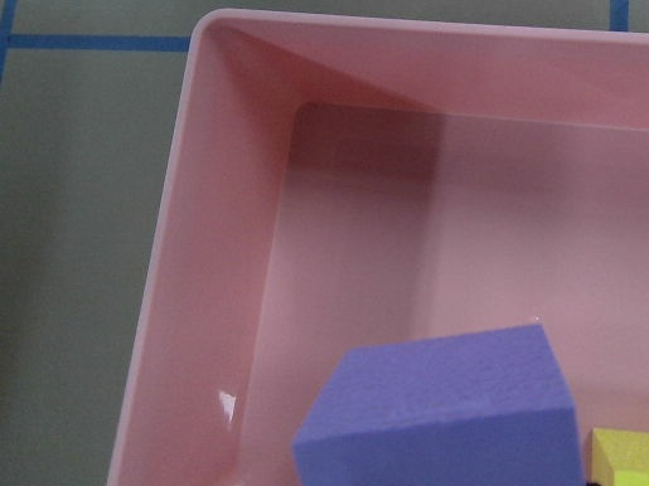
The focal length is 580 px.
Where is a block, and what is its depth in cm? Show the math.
Pixel: (460, 413)
Opposite edges: (310, 409), (574, 409)
Size in pixels = 574 - 310 = 264 px
Physical size ≈ 5.5 cm
Depth = focal length · physical size / size in pixels = 580 · 5.5 / 264 = 12.1 cm
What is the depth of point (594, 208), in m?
0.311
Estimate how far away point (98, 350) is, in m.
0.353
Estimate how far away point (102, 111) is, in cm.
37.6
